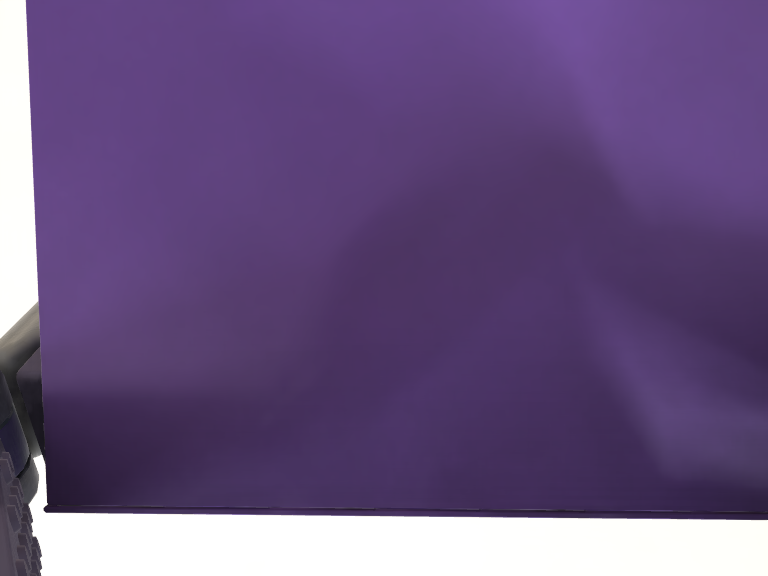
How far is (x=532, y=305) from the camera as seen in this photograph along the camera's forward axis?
8.7cm

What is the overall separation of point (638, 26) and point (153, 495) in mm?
82

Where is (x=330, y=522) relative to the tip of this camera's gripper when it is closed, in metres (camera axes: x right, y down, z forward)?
(-0.049, 0.180, 0.423)

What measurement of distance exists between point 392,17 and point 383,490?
58mm

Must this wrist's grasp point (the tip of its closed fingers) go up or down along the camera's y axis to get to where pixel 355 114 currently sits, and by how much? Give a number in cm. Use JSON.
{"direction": "up", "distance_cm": 2.1}

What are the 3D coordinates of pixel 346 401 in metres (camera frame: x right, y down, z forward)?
(-0.005, 0.014, 0.089)

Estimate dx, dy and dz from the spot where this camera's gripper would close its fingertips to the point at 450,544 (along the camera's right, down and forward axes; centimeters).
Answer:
(4.2, 19.5, 42.0)

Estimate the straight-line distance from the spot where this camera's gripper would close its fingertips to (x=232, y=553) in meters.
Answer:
0.490

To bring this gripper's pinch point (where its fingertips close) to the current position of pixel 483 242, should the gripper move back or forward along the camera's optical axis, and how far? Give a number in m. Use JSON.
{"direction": "back", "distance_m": 0.043}

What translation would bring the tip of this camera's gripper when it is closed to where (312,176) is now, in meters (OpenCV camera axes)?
(-0.017, -0.014, -0.042)

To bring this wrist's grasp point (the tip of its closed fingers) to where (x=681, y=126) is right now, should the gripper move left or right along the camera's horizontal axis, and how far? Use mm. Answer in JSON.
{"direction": "right", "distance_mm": 27}

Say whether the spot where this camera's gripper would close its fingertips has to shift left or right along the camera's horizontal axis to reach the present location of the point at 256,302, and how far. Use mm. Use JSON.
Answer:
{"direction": "left", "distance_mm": 24}

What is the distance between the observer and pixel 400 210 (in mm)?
87

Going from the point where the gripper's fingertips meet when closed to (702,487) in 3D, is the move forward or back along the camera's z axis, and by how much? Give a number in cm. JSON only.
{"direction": "back", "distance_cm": 4.3}

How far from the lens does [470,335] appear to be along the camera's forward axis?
8.8 cm

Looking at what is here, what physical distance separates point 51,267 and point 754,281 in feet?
0.281

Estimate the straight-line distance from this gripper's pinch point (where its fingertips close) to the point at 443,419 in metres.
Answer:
0.044

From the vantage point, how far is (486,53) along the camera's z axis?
8.6 centimetres

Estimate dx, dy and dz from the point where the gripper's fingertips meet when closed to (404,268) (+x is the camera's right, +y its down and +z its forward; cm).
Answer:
(-0.6, -0.2, -4.2)

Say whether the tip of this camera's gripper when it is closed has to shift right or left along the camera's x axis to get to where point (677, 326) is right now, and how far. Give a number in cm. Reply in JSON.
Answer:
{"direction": "right", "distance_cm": 2.7}
